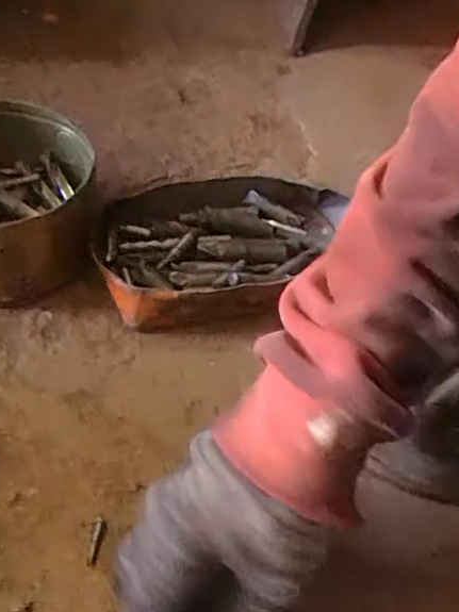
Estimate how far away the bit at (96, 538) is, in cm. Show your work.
Edges: (103, 517), (88, 565)
True size ≈ 3.2 cm
Size in the image = √((103 − 88)² + (565 − 517)²) = 50 px
Focal length ≈ 610 px
Distance from the camera = focal length × true size / size in the image = 610 × 3.2 / 50 = 39.0 cm
